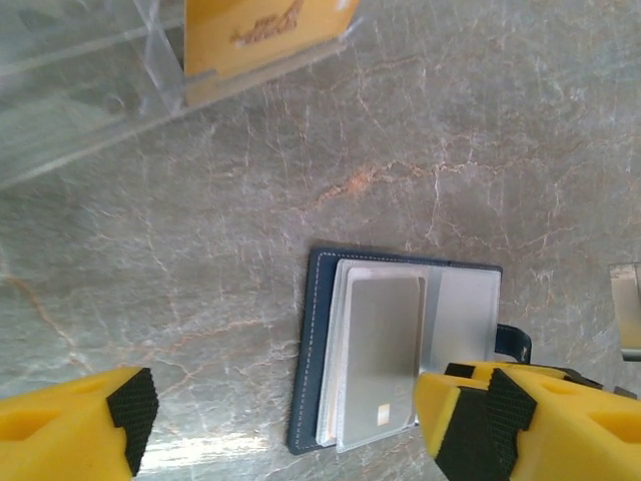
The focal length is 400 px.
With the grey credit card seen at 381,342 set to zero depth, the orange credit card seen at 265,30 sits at -6.7 cm.
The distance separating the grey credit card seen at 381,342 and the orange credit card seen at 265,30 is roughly 15.9 cm.
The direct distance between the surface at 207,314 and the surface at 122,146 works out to 7.5 cm.
